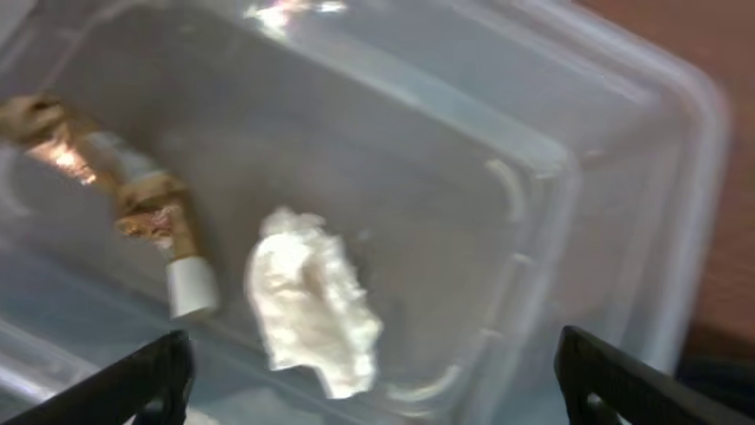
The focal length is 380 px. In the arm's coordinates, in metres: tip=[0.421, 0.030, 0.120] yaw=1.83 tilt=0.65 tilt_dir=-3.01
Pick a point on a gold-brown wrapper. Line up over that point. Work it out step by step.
Gold-brown wrapper: pixel (106, 177)
Going straight down, the gripper lands at: (360, 325)
Offset right in the picture ≈ -0.124 m
Offset up in the picture ≈ 0.065 m
Picture right, in the arm's axes = (cos(yaw), sin(yaw)) = (cos(1.83), sin(1.83)) = (-0.256, 0.967)
Picture up, in the arm's axes = (-sin(yaw), cos(yaw)) = (-0.967, -0.256)
Move = offset right × picture right + offset up × picture up = -0.124 × (-0.256, 0.967) + 0.065 × (-0.967, -0.256) = (-0.031, -0.137) m
New position = tip + move = (0.421, 0.030) + (-0.031, -0.137) = (0.390, -0.107) m
Distance to move = √((-0.031)² + (-0.137)²) = 0.140 m
Lined up already (within 0.02 m)? 0.140 ≥ 0.02, so no
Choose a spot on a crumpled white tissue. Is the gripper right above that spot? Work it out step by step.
Crumpled white tissue: pixel (313, 300)
Going straight down, the gripper lands at: (360, 325)
Offset right in the picture ≈ -0.020 m
Offset up in the picture ≈ 0.009 m
Picture right, in the arm's axes = (cos(yaw), sin(yaw)) = (cos(1.83), sin(1.83)) = (-0.256, 0.967)
Picture up, in the arm's axes = (-sin(yaw), cos(yaw)) = (-0.967, -0.256)
Move = offset right × picture right + offset up × picture up = -0.020 × (-0.256, 0.967) + 0.009 × (-0.967, -0.256) = (-0.004, -0.022) m
New position = tip + move = (0.421, 0.030) + (-0.004, -0.022) = (0.417, 0.008) m
Distance to move = √((-0.004)² + (-0.022)²) = 0.022 m
Lined up (within 0.02 m)? 0.022 ≥ 0.02, so no
